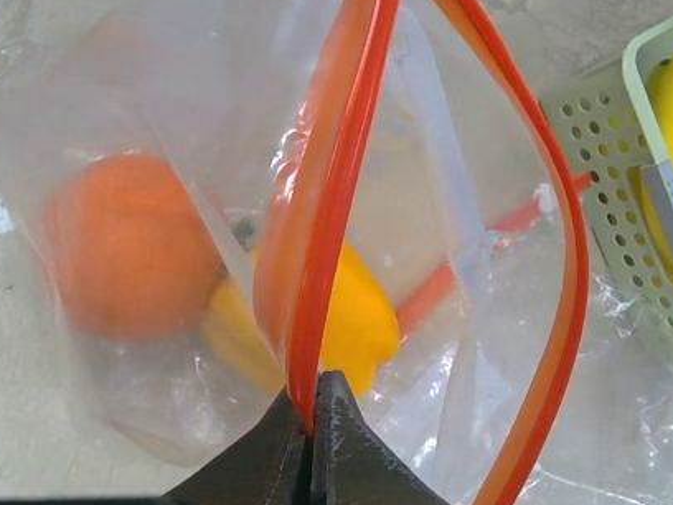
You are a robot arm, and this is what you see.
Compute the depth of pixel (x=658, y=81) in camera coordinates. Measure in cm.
37
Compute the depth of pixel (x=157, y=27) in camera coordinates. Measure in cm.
32
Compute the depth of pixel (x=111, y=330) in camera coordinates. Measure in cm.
29
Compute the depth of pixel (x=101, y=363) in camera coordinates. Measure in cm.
30
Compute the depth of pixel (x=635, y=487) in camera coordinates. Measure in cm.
42
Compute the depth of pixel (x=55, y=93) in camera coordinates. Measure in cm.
30
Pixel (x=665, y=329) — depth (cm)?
40
